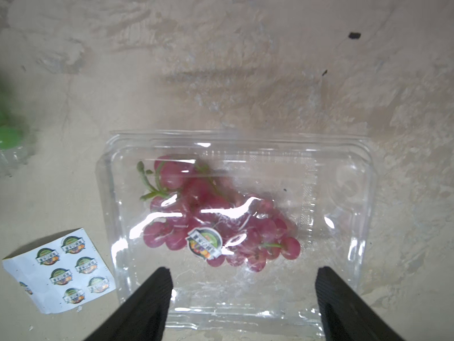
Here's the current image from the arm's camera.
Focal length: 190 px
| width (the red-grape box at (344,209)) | 27.1 centimetres. |
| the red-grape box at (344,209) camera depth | 18.8 centimetres. |
